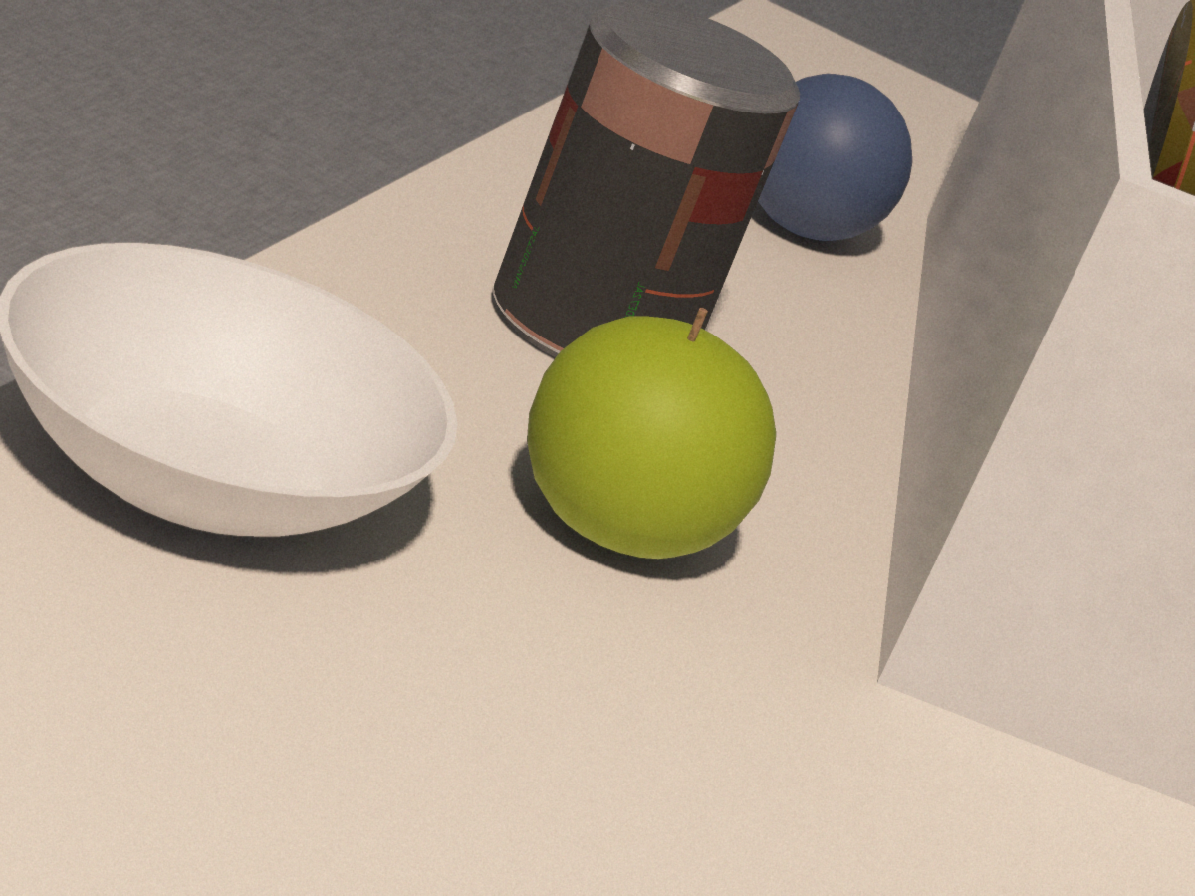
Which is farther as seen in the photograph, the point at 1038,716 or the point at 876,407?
the point at 876,407

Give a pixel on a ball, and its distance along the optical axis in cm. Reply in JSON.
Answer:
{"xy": [838, 160], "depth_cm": 101.1}

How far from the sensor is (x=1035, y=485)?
73.2 cm

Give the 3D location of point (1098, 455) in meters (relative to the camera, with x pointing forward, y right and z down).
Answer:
(0.725, 0.140, 0.002)

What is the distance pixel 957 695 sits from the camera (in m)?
0.765

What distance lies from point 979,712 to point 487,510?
0.157m

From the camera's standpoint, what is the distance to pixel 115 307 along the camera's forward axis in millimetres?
759

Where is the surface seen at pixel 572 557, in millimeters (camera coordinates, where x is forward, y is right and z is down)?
(769, -8, 32)

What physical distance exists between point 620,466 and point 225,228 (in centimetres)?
164.0

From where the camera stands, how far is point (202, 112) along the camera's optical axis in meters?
2.537

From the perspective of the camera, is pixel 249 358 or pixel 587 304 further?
pixel 587 304

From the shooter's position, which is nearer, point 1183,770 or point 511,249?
point 1183,770

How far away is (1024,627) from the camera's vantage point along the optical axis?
0.752 m

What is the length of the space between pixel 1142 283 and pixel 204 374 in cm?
27.3

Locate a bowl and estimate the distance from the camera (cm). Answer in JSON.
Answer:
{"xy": [221, 387], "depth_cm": 77.0}

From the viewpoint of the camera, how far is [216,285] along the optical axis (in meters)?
0.775

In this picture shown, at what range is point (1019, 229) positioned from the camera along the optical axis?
83.8 cm

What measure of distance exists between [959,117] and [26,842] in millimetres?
785

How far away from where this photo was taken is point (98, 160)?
2.362 metres
